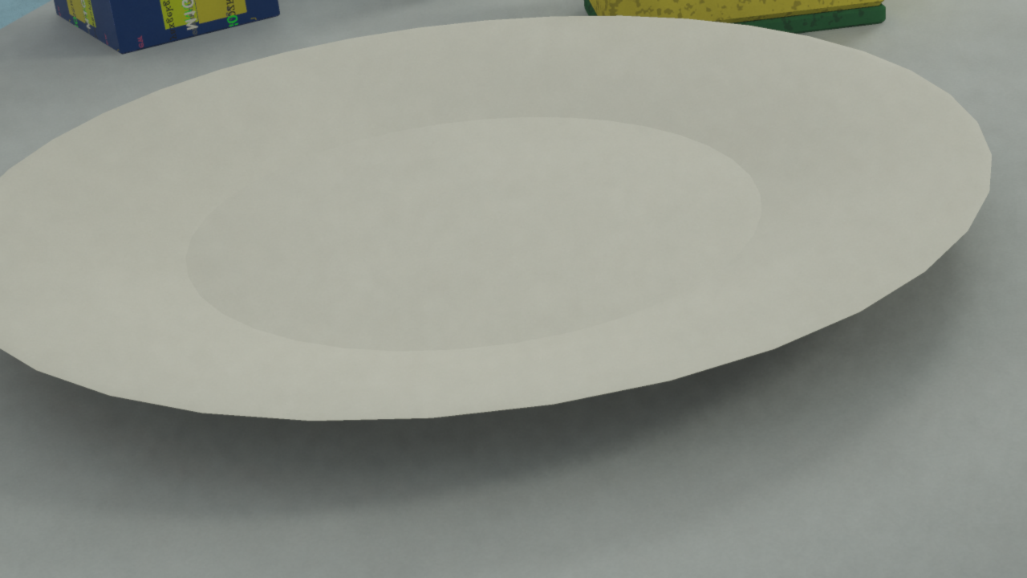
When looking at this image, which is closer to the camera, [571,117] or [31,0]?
[571,117]

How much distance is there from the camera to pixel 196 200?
16.71 inches

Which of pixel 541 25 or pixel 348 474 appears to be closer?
pixel 348 474

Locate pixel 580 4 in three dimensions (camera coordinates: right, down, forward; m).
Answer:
(0.025, -0.104, 0.583)

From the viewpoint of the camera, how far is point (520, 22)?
50.4 centimetres

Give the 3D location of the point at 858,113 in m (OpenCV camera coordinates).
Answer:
(0.090, -0.046, 0.415)

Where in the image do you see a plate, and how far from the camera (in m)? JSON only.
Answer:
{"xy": [478, 217], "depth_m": 0.401}

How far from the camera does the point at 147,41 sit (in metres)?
0.582

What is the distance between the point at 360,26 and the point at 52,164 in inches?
7.16

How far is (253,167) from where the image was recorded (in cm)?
44.4

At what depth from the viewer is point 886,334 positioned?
0.334 metres

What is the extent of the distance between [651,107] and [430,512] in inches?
7.77

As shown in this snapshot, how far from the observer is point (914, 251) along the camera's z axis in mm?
328

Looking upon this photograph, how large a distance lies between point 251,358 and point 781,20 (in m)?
0.262

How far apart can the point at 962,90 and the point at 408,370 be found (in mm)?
223

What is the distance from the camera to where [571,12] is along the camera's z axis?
57.5cm

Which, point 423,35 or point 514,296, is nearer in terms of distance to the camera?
point 514,296

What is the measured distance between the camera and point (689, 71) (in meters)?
0.464
